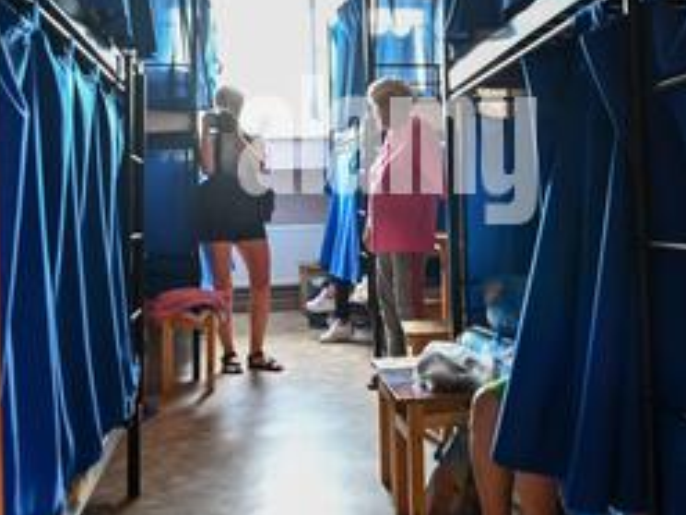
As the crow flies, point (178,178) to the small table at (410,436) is 8 ft.
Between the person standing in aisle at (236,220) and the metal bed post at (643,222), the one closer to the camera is the metal bed post.
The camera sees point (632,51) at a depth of 6 ft.
